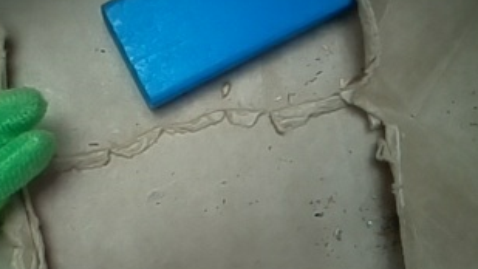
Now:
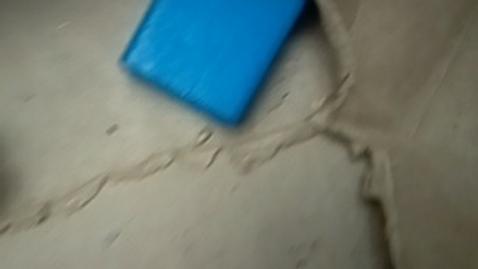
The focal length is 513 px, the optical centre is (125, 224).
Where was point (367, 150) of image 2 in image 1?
[381, 124]
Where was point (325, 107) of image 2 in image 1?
[351, 85]
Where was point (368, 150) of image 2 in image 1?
[382, 124]
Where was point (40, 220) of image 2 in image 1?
[103, 162]
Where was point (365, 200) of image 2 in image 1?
[376, 164]
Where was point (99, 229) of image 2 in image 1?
[154, 172]
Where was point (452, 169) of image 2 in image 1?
[444, 145]
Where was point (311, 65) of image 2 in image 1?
[341, 50]
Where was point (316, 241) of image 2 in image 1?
[333, 195]
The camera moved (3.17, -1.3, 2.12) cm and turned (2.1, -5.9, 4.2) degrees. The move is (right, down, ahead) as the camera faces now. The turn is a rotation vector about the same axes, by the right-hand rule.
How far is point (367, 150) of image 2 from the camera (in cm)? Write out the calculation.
Match in image 1: (381, 124)
Lens distortion: too large to triangulate
Depth by eye ≈ 12.7 cm
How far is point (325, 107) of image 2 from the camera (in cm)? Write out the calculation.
Match in image 1: (351, 85)
Lens distortion: small
Without the rotation = (351, 85) rotated by (-2.1, 5.9, -4.2) degrees = (404, 80)
Shift in x = 404 - 325 = 79 px
Pixels from centre = 404 - 125 = 279 px
Depth = (focal length * move right - pixels from centre * move ahead) / shift = (513 * 3.17 - 279 * 2.12) / 79 = (1626.21 - 591.48) / 79 = 1034.73 / 79 = 13.1 cm
